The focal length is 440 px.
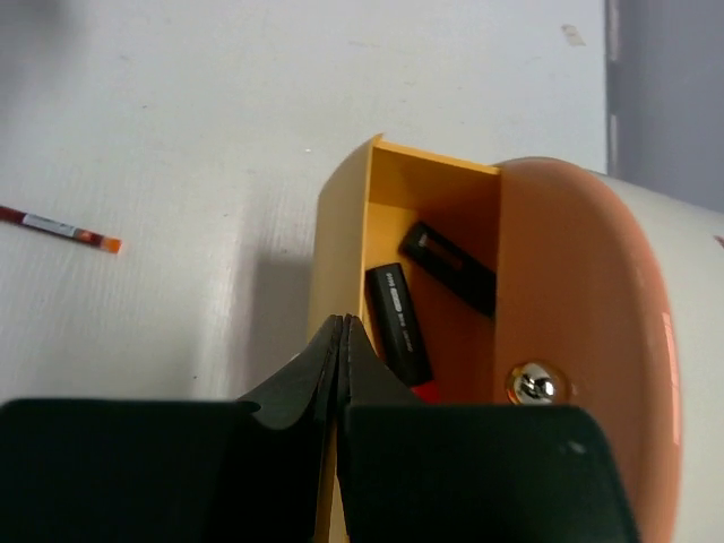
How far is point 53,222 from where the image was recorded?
0.974 feet

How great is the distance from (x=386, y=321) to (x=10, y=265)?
25.1cm

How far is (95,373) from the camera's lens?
0.298 m

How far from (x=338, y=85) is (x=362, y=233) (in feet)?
0.842

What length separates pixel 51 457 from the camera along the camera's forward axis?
0.031 meters

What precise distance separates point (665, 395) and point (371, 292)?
15.5 centimetres

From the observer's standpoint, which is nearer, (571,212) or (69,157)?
(571,212)

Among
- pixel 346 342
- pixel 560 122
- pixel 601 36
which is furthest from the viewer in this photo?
pixel 601 36

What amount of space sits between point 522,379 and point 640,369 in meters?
0.042

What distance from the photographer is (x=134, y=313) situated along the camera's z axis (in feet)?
1.023

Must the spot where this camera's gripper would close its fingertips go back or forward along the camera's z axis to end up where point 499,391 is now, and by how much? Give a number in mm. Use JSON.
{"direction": "forward", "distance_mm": 45}

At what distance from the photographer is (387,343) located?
260 millimetres

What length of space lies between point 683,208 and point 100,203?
355 mm

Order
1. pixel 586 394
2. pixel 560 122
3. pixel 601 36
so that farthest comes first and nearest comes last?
pixel 601 36, pixel 560 122, pixel 586 394

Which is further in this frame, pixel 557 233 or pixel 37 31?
pixel 37 31

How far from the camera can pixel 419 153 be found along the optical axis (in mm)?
214

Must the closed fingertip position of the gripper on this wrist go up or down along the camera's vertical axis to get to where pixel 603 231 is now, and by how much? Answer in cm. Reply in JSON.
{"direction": "up", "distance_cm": 3.4}

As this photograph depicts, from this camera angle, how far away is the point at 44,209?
0.301m

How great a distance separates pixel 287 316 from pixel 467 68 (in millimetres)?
314

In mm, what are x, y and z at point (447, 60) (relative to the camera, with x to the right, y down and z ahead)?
(86, -220, 444)

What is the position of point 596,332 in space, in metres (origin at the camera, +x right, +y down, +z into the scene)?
(0.086, 0.020, 0.162)

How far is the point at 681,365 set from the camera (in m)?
0.142

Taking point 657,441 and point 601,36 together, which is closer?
point 657,441

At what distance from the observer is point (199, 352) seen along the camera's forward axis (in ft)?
1.063

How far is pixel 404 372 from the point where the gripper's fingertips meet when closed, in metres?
0.119

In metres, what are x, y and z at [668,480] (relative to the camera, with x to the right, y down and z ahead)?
(0.094, 0.062, 0.135)

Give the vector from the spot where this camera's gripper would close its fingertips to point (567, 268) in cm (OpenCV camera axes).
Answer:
(9.0, -2.0, 3.0)
